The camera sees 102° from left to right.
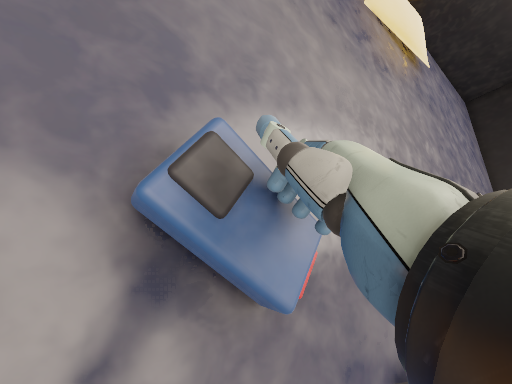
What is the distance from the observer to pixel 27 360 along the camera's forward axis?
11.3 centimetres

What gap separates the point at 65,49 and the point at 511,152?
1.563 metres

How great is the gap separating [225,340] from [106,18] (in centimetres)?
29.9

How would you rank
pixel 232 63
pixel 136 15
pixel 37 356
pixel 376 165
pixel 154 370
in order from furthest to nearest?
pixel 232 63 > pixel 136 15 > pixel 154 370 > pixel 37 356 > pixel 376 165

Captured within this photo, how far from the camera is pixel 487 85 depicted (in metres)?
1.082

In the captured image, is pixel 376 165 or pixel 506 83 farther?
pixel 506 83

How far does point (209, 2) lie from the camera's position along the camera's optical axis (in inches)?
10.34

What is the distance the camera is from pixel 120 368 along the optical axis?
0.133m

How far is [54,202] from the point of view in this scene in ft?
0.445

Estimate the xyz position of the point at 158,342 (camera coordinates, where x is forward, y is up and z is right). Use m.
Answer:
(0.147, -0.107, -0.069)

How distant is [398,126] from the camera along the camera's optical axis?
51.4 centimetres

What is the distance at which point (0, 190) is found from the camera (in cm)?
12.4

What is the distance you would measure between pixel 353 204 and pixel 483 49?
4.867 ft

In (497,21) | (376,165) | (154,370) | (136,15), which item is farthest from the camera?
(497,21)

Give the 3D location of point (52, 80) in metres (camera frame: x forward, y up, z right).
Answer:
(0.152, 0.082, -0.150)

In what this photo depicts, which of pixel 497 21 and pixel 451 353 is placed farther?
pixel 497 21

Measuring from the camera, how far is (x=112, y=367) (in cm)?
13.1

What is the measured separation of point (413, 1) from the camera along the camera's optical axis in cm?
83.1

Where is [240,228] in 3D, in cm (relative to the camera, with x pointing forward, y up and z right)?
(15.0, -2.6, -1.1)

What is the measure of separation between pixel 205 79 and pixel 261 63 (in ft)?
0.337

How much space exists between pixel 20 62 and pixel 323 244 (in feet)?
1.045

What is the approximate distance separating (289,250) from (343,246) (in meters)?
0.108

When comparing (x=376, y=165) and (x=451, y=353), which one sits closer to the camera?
(x=451, y=353)
